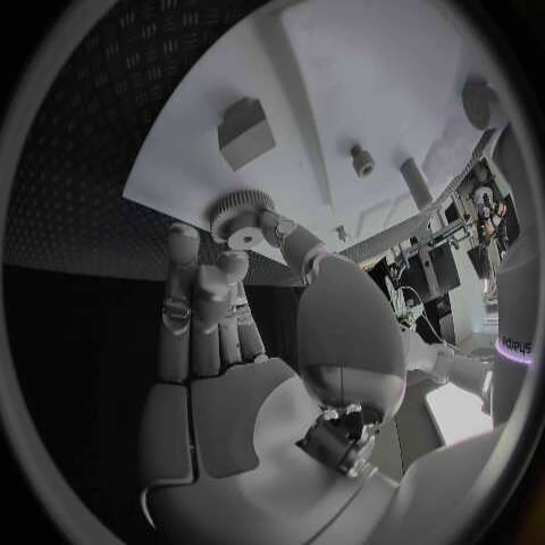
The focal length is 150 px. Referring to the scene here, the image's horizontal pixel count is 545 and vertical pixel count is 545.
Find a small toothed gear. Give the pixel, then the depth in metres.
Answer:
[239, 217], 0.115 metres

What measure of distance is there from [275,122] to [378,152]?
0.254ft

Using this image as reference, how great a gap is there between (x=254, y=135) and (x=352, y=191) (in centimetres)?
11.5

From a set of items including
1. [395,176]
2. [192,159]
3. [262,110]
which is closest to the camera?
[262,110]

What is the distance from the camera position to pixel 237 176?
0.096 metres

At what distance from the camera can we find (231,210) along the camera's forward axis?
0.109 metres

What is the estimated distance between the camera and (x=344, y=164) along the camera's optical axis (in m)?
0.089

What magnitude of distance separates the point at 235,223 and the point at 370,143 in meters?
0.108

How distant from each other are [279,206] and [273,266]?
0.185 meters

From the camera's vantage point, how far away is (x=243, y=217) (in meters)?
0.115

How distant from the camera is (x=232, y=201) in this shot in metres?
0.108

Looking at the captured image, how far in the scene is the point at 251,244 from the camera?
141 millimetres

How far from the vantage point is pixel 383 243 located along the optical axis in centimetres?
46.0

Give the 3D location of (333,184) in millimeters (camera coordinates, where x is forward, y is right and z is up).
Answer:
(108, 52, 56)

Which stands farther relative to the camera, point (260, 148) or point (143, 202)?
point (143, 202)

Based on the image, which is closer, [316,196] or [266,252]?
[316,196]

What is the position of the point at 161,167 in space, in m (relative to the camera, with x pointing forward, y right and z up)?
(0.068, -0.062, 0.049)

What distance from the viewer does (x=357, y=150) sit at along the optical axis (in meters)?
0.075
